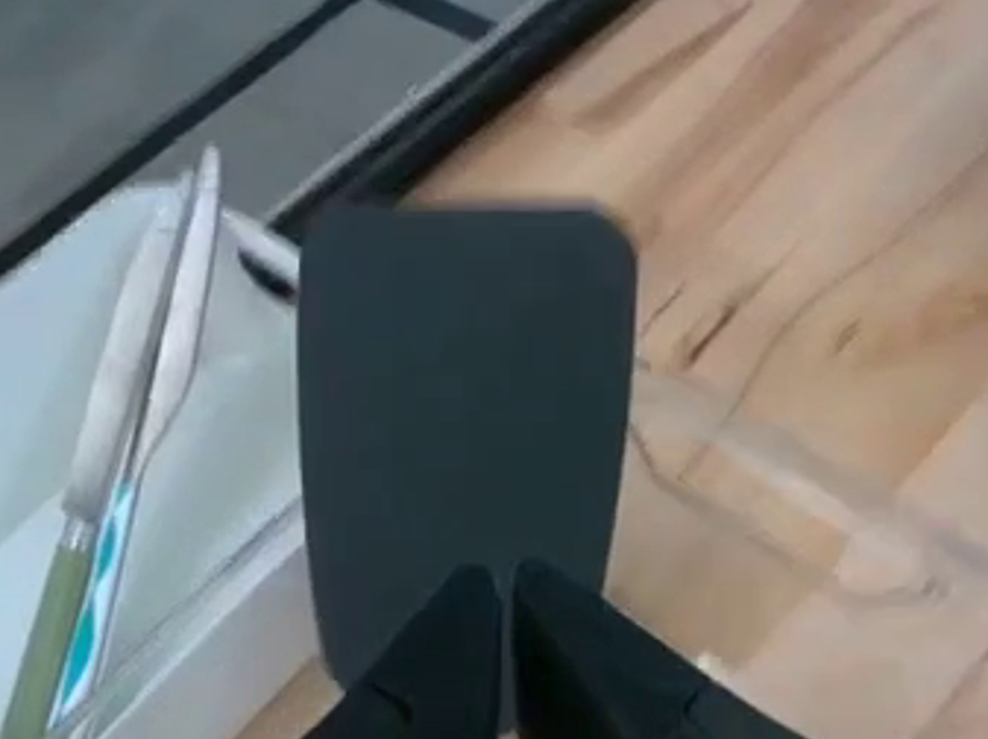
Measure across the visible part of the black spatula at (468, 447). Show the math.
Actual size ≈ 7.3 cm
Endpoints: (303, 447), (622, 447)
Apparent size = 622 − 303 = 319 px
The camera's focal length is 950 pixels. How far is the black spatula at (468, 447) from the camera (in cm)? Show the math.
Depth = focal length × actual size ÷ apparent size = 950 × 7.3 ÷ 319 = 21.7 cm
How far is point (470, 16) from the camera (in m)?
1.965
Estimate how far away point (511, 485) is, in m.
0.208
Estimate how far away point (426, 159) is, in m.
0.407
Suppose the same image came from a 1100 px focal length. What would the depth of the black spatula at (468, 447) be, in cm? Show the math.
Depth = focal length × actual size ÷ apparent size = 1100 × 7.3 ÷ 319 = 25.2 cm
